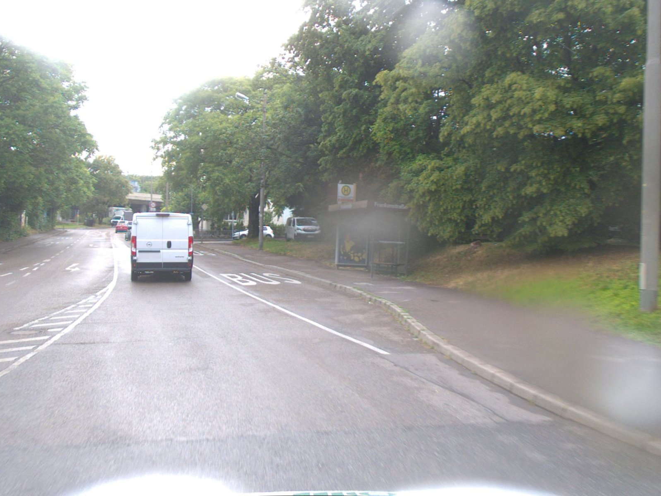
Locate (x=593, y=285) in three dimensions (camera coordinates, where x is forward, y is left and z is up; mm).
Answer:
(14638, -5708, -779)

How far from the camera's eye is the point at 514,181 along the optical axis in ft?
62.0

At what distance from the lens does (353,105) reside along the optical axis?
28016mm

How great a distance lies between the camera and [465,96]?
20898 millimetres

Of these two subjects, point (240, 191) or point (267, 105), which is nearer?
point (267, 105)

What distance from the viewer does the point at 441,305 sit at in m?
14.8

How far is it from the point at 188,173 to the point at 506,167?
35035mm

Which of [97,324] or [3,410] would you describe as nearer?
[3,410]

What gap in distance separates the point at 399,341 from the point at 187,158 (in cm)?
4136

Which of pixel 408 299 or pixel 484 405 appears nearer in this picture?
pixel 484 405

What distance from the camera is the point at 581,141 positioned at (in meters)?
19.2

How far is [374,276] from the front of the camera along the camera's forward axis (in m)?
23.3

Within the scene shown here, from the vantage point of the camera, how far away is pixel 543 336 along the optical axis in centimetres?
1035

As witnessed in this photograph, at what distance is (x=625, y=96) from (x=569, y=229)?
513 centimetres

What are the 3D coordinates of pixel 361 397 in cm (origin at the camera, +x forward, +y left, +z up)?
(676, -31, -144)

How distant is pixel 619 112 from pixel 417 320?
8.02 m

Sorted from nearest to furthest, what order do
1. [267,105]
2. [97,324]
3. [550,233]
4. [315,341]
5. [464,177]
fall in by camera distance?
1. [315,341]
2. [97,324]
3. [550,233]
4. [464,177]
5. [267,105]

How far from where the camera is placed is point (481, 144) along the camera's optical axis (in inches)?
794

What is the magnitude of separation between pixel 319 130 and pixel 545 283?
21.8 m

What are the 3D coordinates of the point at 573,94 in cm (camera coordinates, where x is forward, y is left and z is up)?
(1573, -567, 342)

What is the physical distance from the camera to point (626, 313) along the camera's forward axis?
11977mm

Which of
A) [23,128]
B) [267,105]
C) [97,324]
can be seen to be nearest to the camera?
[97,324]

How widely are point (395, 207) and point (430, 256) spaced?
286 cm
